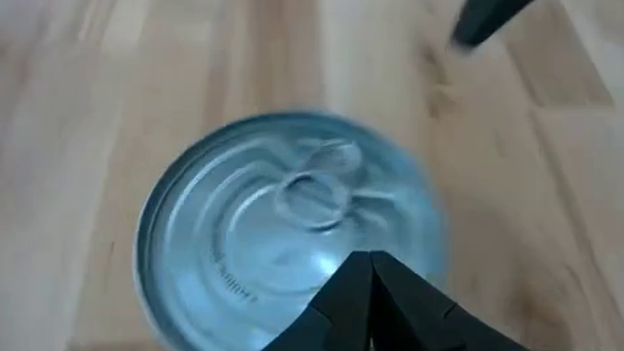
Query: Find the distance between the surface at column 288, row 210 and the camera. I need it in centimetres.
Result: 12.0 centimetres
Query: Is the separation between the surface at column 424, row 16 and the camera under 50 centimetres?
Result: Yes
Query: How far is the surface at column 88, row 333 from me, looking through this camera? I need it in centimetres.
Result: 13.3 centimetres
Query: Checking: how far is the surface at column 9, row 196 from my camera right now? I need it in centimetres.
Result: 16.0 centimetres
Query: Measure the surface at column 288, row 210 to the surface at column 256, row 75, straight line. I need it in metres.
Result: 0.098 metres
